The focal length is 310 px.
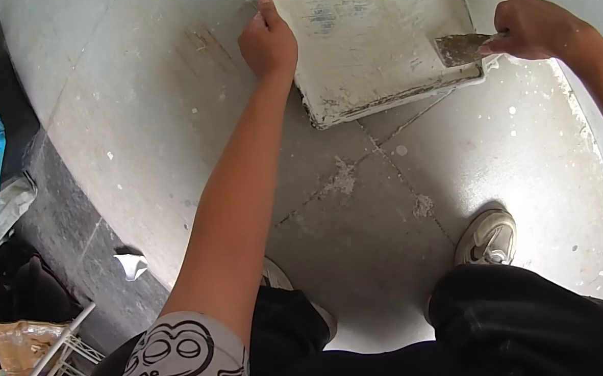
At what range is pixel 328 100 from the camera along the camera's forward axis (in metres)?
0.471

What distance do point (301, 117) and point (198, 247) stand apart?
11.62 inches

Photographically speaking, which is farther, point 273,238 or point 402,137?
point 273,238

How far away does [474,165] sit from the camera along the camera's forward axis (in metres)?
0.480

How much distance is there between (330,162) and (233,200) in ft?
0.824

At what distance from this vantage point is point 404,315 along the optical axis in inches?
24.20

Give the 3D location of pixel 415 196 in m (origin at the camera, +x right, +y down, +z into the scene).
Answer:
(0.196, 0.014, 0.516)

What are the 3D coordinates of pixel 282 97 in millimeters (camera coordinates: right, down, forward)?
(-27, -115, 391)

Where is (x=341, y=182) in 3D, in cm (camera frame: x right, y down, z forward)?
(6.7, -1.0, 53.3)

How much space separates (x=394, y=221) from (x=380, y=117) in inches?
7.33

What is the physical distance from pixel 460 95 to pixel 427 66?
0.258 ft

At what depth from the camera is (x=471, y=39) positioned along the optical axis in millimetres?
343

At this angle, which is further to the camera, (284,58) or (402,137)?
(402,137)

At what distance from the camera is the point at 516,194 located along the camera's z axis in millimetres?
477

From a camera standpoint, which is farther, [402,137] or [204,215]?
[402,137]

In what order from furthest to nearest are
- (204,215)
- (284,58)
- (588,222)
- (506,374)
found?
(588,222) > (284,58) > (204,215) > (506,374)

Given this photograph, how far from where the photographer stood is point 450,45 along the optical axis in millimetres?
378

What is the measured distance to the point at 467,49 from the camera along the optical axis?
1.187 feet

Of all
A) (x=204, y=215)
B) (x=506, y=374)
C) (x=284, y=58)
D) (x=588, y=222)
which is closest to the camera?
(x=506, y=374)

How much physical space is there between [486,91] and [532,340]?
16.15 inches

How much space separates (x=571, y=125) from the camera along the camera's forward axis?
1.345 feet

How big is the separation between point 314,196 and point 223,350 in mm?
369

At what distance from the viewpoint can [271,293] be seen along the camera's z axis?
1.762ft
